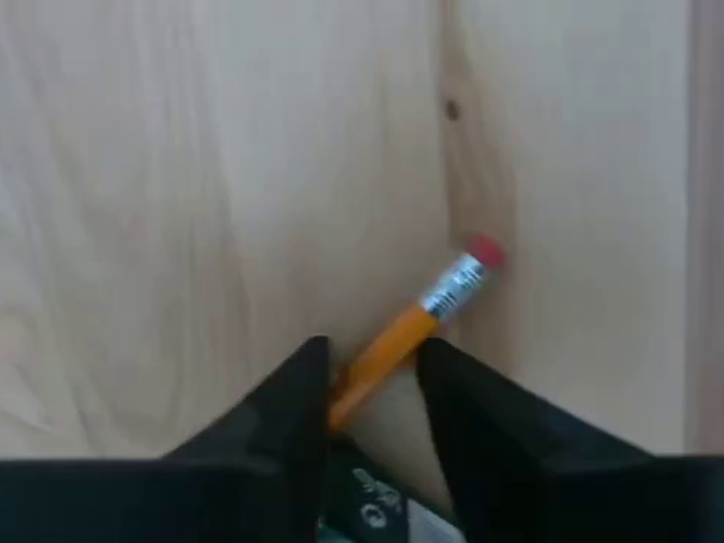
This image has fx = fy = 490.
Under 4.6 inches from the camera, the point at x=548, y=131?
yes
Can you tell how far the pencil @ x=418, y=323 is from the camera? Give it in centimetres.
Its depth is about 9.3 centimetres.
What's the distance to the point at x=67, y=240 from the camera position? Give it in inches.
It's about 3.7 inches away.
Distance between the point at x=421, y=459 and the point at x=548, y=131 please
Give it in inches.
Straight line: 2.7 inches.
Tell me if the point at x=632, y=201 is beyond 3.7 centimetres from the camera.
yes
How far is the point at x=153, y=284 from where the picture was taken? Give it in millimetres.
Around 95 millimetres.
